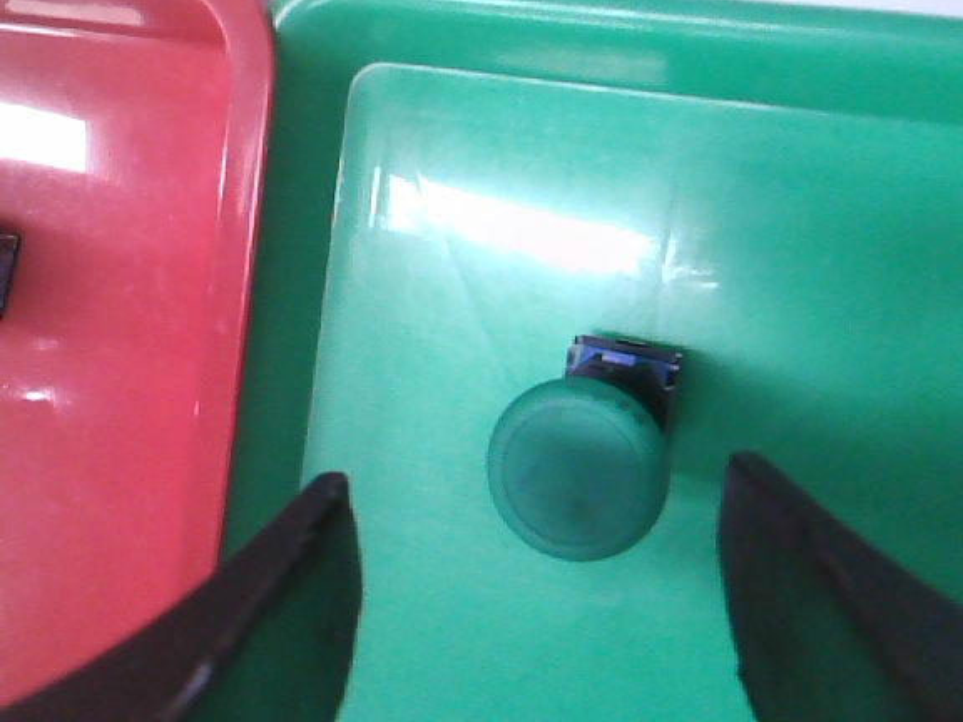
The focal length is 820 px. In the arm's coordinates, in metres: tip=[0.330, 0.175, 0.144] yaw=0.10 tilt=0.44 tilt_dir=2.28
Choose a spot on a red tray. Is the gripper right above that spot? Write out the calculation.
Red tray: pixel (136, 40)
Where the gripper would land: (615, 456)
Gap right in the image ≈ -0.167 m
Gap up in the image ≈ 0.120 m
Image right, in the arm's axes = (cos(yaw), sin(yaw)) = (cos(0.10), sin(0.10)) = (0.995, 0.100)
Image up, in the arm's axes = (-sin(yaw), cos(yaw)) = (-0.100, 0.995)
Move = gap right * image right + gap up * image up = -0.167 * (0.995, 0.100) + 0.120 * (-0.100, 0.995) = (-0.178, 0.103) m
Target = tip + move = (0.330, 0.175) + (-0.178, 0.103) = (0.152, 0.278) m
Length of the move = sqrt((-0.178)^2 + 0.103^2) = 0.206 m
Lined up (within 0.02 m)? 0.206 >= 0.02, so no
